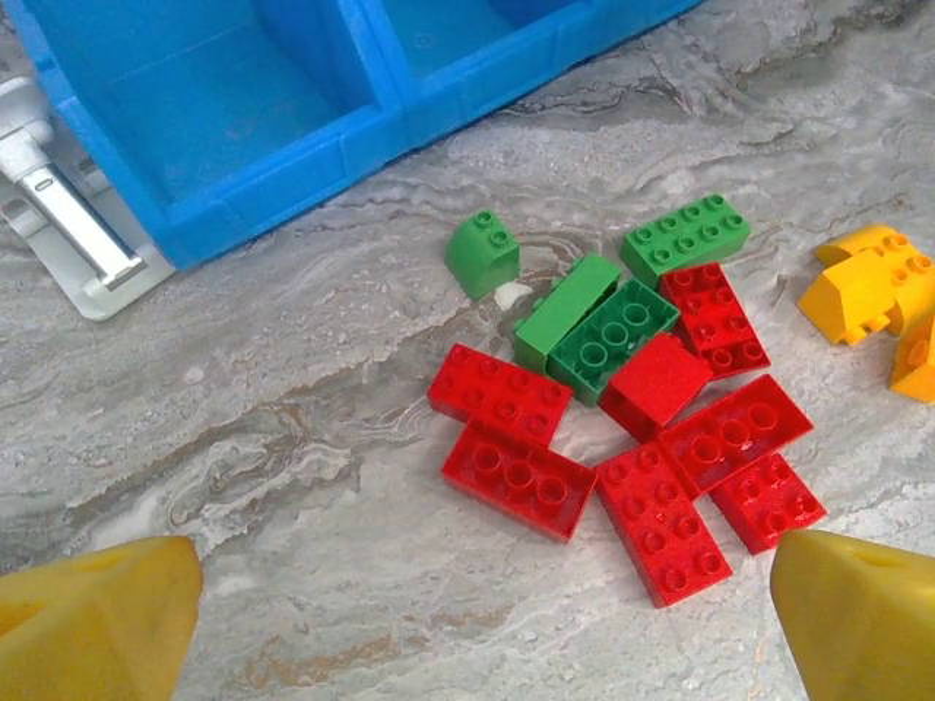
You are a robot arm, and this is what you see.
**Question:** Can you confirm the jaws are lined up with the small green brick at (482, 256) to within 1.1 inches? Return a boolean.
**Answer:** True

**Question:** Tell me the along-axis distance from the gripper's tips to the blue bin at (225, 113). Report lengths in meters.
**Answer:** About 0.369 meters

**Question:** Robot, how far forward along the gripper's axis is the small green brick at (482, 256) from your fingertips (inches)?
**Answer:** About 9.0 inches

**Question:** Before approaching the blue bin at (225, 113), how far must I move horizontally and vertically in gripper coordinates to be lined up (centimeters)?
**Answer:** 18.3 centimeters to the left, 5.0 centimeters up

